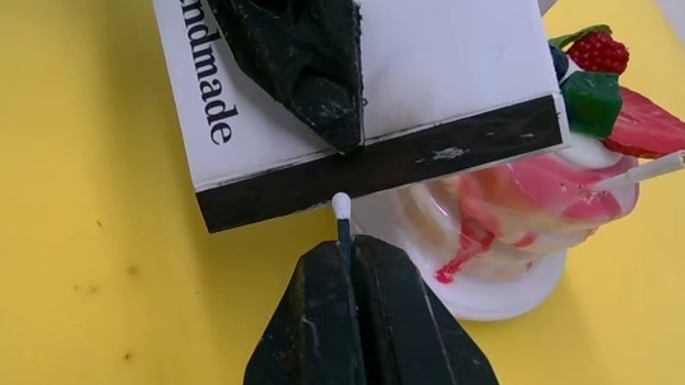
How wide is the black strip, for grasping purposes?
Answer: 0.4 inches
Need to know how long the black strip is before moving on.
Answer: 3.3 inches
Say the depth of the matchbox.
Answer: 4.3 inches
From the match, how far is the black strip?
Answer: 0.7 inches
